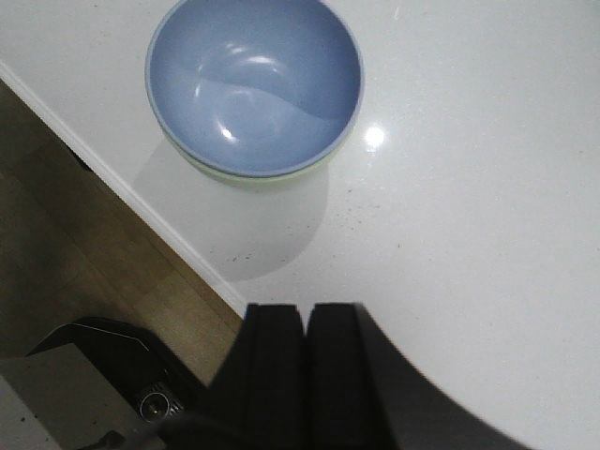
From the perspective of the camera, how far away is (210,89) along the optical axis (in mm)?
339

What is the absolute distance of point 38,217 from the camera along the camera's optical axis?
1095 millimetres

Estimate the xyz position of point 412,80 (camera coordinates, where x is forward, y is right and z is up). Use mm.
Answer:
(385, 96, 111)

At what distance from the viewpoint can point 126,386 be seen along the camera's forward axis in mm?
846

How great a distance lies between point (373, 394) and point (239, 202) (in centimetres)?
26.4

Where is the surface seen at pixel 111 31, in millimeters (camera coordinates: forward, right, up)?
(386, -154, 151)

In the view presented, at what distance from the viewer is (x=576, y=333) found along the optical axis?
0.315 m

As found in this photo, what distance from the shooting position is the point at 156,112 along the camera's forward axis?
277 millimetres

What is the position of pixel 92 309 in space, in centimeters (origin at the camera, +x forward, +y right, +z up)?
(102.3, -45.0, -21.0)

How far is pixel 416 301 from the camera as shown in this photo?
0.317 metres

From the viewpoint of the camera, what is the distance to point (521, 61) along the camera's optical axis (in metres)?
0.398

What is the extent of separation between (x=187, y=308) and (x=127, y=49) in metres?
0.747

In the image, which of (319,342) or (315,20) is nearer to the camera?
(319,342)

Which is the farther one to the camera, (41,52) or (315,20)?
(41,52)

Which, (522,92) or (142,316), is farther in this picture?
(142,316)

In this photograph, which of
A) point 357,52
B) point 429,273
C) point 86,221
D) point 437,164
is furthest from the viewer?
point 86,221

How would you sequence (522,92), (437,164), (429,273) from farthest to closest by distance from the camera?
(522,92), (437,164), (429,273)

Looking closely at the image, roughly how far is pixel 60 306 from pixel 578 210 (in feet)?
3.328

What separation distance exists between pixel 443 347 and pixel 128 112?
0.938 feet

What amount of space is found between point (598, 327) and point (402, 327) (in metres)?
0.135

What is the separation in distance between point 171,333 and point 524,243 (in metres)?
0.841

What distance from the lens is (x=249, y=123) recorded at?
34.1 cm

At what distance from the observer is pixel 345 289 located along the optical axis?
31.7cm
